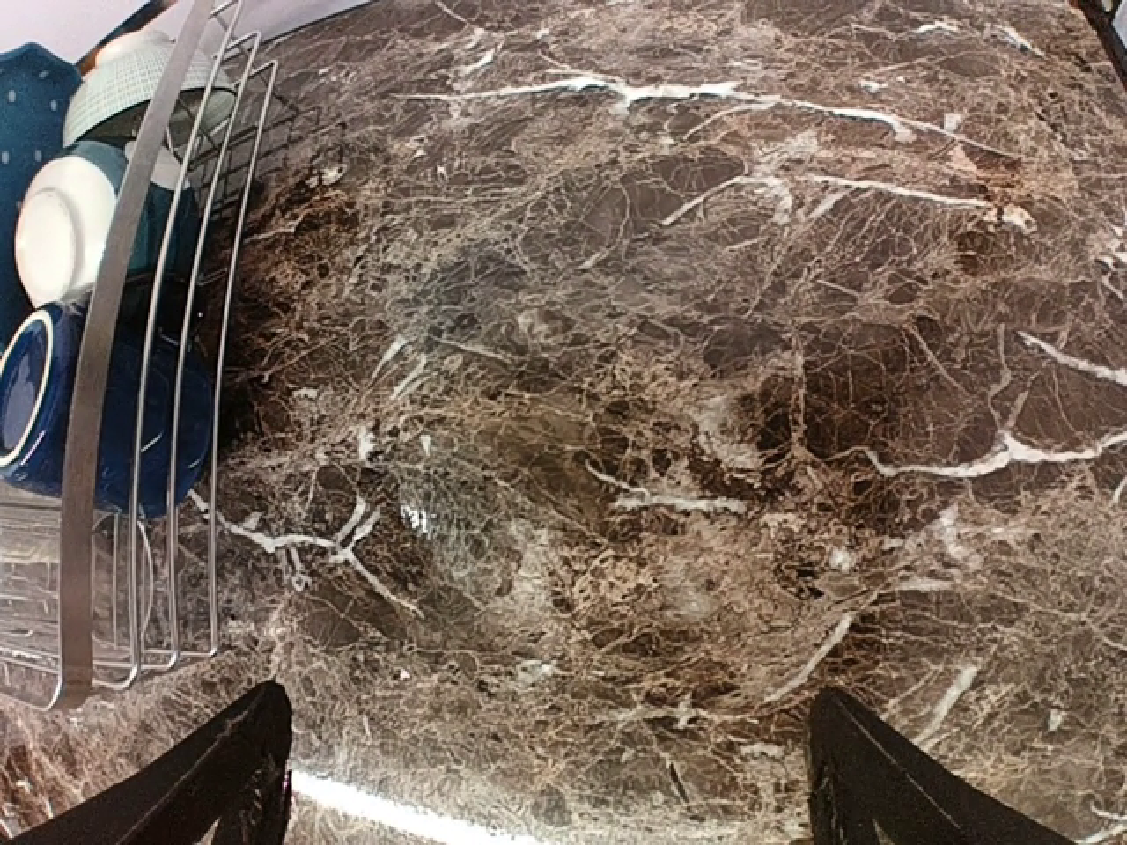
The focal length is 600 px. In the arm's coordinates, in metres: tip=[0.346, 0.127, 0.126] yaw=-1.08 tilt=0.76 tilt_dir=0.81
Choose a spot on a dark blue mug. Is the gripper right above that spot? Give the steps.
Dark blue mug: at (41, 360)
Going straight down, the gripper lands at: (644, 654)
Gap right in the picture ≈ -0.217 m
Gap up in the picture ≈ 0.100 m
Picture right, in the arm's axes = (cos(yaw), sin(yaw)) = (cos(-1.08), sin(-1.08)) = (0.471, -0.882)
Picture up, in the arm's axes = (-sin(yaw), cos(yaw)) = (0.882, 0.471)
Move = gap right * picture right + gap up * picture up = -0.217 * (0.471, -0.882) + 0.100 * (0.882, 0.471) = (-0.014, 0.238) m
Goal = tip + move = (0.346, 0.127) + (-0.014, 0.238) = (0.332, 0.365) m
Length of the move = sqrt((-0.014)^2 + 0.238^2) = 0.238 m
Lined up (within 0.02 m)? 0.238 >= 0.02, so no
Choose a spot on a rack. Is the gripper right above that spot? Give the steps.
Rack: at (108, 594)
Going straight down, the gripper lands at: (644, 654)
Gap right in the picture ≈ -0.317 m
Gap up in the picture ≈ 0.004 m
Picture right, in the arm's axes = (cos(yaw), sin(yaw)) = (cos(-1.08), sin(-1.08)) = (0.471, -0.882)
Picture up, in the arm's axes = (-sin(yaw), cos(yaw)) = (0.882, 0.471)
Move = gap right * picture right + gap up * picture up = -0.317 * (0.471, -0.882) + 0.004 * (0.882, 0.471) = (-0.146, 0.281) m
Goal = tip + move = (0.346, 0.127) + (-0.146, 0.281) = (0.200, 0.408) m
Length of the move = sqrt((-0.146)^2 + 0.281^2) = 0.317 m
Lined up (within 0.02 m)? 0.317 >= 0.02, so no
